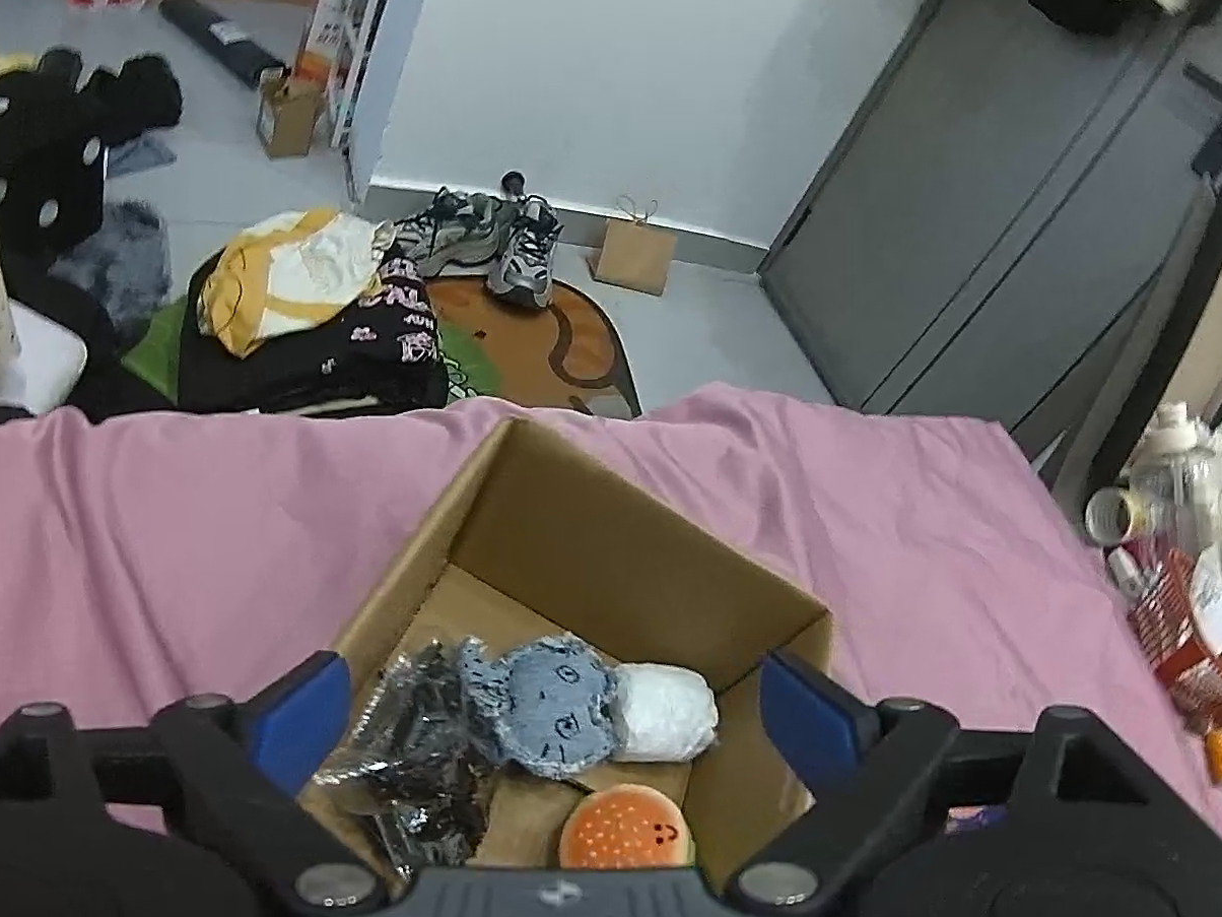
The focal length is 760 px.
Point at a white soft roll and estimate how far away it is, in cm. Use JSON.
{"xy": [663, 710], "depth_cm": 29.0}
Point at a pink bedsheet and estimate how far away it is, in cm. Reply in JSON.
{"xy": [59, 537], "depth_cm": 27.0}
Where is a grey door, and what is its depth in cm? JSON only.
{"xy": [1023, 192], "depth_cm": 102.4}
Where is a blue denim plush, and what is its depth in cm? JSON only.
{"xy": [556, 705], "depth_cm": 28.0}
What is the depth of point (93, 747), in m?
0.08
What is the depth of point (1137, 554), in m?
0.64
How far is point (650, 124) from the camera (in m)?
1.26
